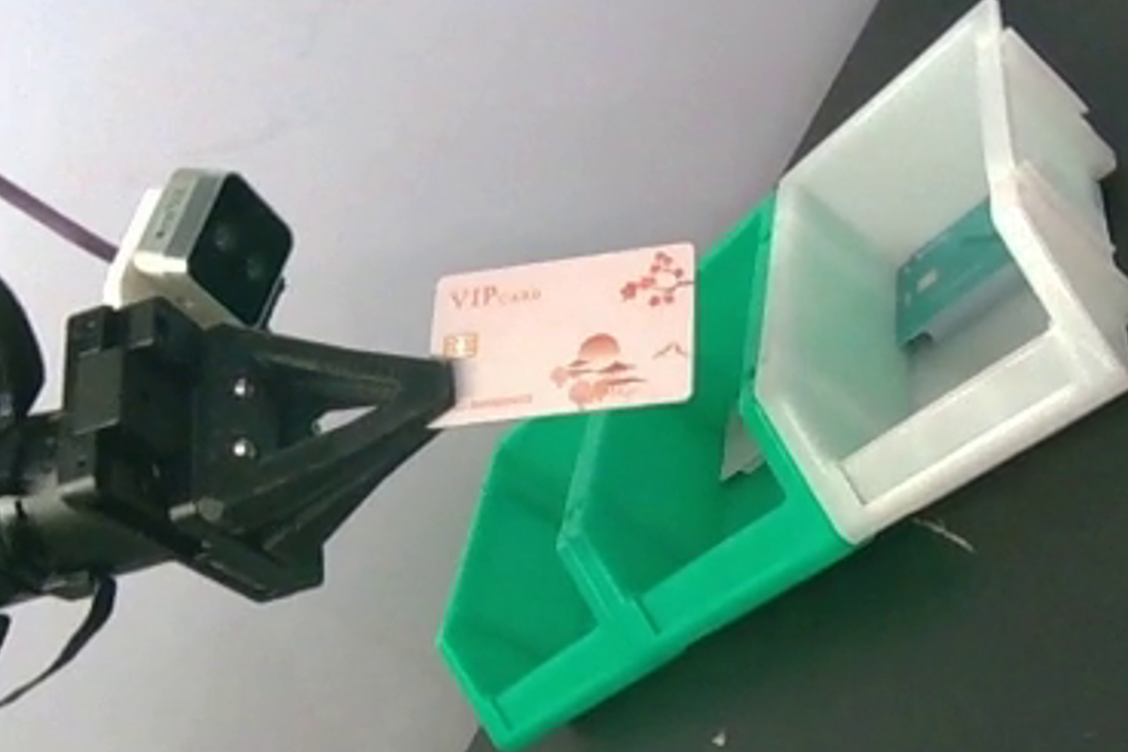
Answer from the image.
> longest dimension the card near (x=588, y=334)
Report lengths in cm.
8.2
> How far from the camera would you say the card near (x=588, y=334) is, in cm?
35.9
